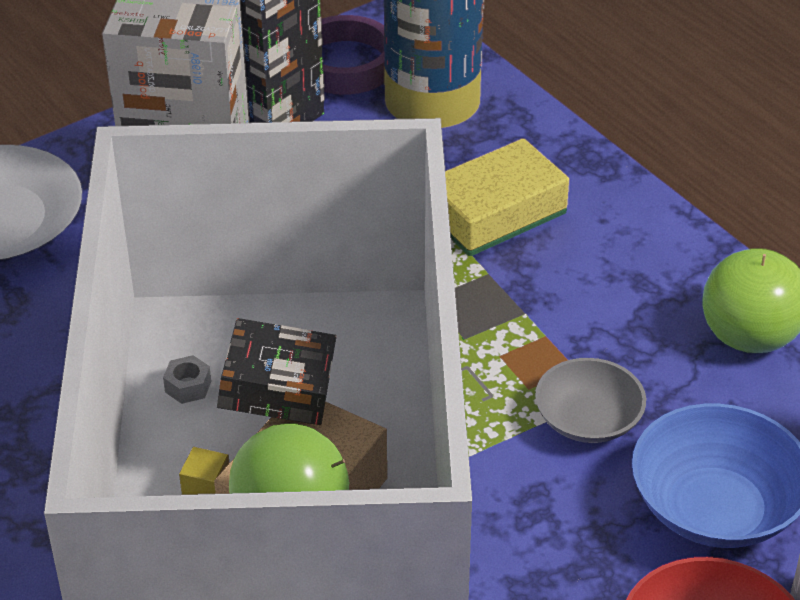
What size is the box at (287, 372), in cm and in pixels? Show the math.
Physical span ≈ 7.4 cm
Endpoints: (225, 362), (328, 380)
Span in pixels = √((328 - 225)² + (380 - 362)²) = 105 px
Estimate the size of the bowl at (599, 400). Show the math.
Physical span ≈ 8.2 cm
Endpoints: (536, 400), (645, 400)
Span in pixels = 645 - 536 = 109 px
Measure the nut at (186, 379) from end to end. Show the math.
Physical span ≈ 3.6 cm
Endpoints: (164, 384), (210, 374)
Span in pixels = √((210 - 164)² + (384 - 374)²) = 47 px
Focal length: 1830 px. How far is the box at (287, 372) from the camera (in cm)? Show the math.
Depth = focal length · physical span / span in pixels = 1830 · 7.4 / 105 = 129.0 cm
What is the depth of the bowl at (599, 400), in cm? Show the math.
Depth = focal length · physical span / span in pixels = 1830 · 8.2 / 109 = 137.7 cm
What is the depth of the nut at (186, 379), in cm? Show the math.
Depth = focal length · physical span / span in pixels = 1830 · 3.6 / 47 = 140.2 cm
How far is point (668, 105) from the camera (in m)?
2.691
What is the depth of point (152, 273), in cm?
147.9
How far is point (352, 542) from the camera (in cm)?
114.3
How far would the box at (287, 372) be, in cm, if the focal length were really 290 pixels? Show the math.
Depth = focal length · physical span / span in pixels = 290 · 7.4 / 105 = 20.4 cm
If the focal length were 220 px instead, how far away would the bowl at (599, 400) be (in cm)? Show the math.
Depth = focal length · physical span / span in pixels = 220 · 8.2 / 109 = 16.6 cm
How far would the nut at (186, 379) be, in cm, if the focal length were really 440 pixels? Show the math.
Depth = focal length · physical span / span in pixels = 440 · 3.6 / 47 = 33.7 cm
